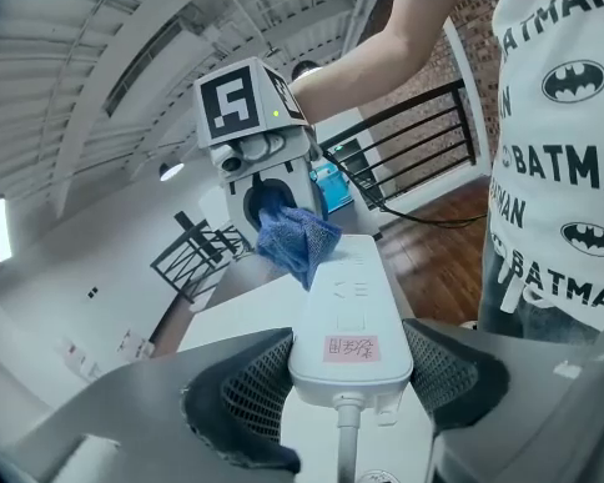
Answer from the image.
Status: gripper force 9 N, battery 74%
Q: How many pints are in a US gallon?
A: 8 pints
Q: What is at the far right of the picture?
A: A person in a Batman-print top
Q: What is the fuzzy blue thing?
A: It is a blue cloth.
Q: Say the depth of the surface at (456, 107). Reply in plain English.
A: I'd say 109.9 centimeters.
Q: The surface at (230, 320) and the strip located at (351, 318): which one is nearer to the camera? Reply in plain English.
A: Going with the strip located at (351, 318).
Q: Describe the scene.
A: A gripper's dark jaws hold a long white device with a cord over a white surface. Beyond it, another gripper-like device with a black-and-white marker holds something blue, and a person stands on the right. The room has a white ceiling, a brick wall, dark railings and a wooden floor.
Q: how far away is the surface at (230, 320) from the strip located at (351, 318)
Reply in plain English.
A: It comes to 59.9 centimeters.
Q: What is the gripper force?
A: 9 N
